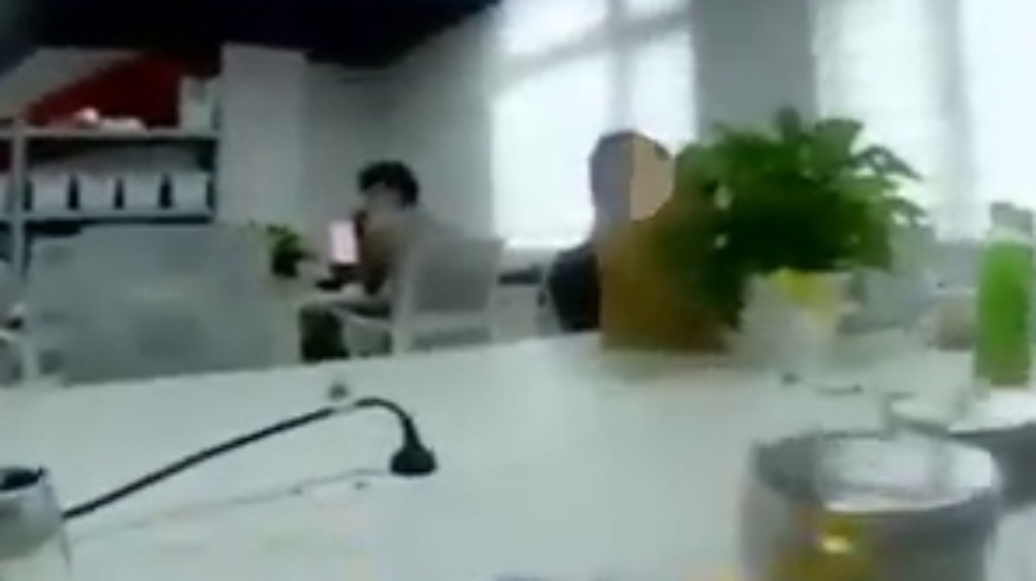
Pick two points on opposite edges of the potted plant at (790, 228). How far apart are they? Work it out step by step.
Physical span ≈ 29.1 cm
Edges: (691, 147), (848, 275)
Apparent span = √((848 - 691)² + (275 - 147)²) = 203 px
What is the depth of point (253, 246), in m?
1.407
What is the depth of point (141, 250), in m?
1.320
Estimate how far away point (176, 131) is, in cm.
436.1
